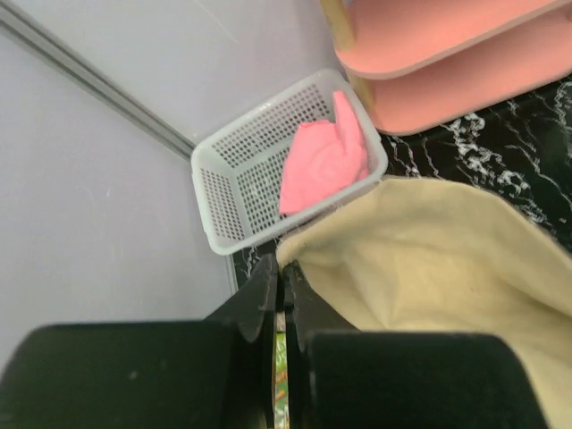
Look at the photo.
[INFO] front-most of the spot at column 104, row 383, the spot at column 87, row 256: The spot at column 104, row 383
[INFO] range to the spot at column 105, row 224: 20.1 in
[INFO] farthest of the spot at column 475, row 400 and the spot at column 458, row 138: The spot at column 458, row 138
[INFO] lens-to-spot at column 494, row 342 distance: 1.3 in
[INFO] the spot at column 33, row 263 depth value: 15.6 in
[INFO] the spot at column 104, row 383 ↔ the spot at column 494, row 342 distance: 1.4 in
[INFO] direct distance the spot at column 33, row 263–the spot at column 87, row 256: 2.8 in
